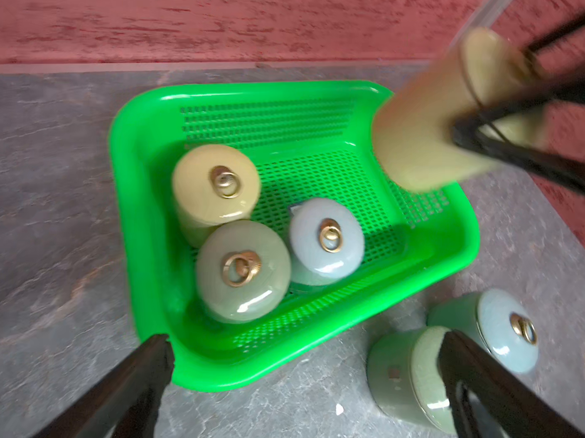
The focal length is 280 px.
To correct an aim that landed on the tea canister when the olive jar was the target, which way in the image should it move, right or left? left
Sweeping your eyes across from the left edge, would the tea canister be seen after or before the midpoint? after
